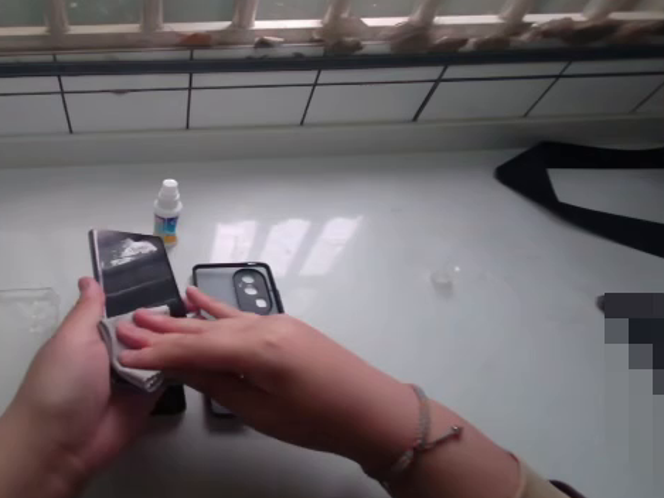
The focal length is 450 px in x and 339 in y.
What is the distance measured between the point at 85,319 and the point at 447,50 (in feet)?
1.749

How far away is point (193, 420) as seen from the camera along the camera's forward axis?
14.59 inches

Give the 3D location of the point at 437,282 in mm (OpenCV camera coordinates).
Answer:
(93, 38, 532)

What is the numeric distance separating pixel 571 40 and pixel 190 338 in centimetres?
60.9

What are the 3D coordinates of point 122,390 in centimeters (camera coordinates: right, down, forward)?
(-13.1, 12.4, 29.8)

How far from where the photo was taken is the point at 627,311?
536 mm

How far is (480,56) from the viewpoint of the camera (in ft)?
1.883

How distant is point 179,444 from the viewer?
0.358 metres

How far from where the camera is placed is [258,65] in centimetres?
47.8

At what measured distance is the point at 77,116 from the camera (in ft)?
1.500

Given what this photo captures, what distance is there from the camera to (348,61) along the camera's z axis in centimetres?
52.0

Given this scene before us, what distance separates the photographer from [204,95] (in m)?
0.497

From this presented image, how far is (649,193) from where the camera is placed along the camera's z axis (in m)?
0.689

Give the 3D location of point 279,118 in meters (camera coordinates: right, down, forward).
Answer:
(-0.055, -0.214, 0.566)
